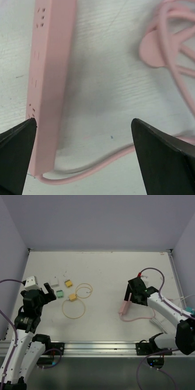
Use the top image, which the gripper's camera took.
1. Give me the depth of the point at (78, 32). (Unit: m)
It's roughly 0.192 meters from the lens.
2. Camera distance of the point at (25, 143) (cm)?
I'd estimate 11.9 centimeters.
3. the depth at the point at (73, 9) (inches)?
Close to 7.1 inches.
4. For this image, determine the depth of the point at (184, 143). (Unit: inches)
3.8 inches, roughly.
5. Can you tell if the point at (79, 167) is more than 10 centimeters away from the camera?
Yes
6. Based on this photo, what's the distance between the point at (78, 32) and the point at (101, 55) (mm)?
About 35 millimeters apart.
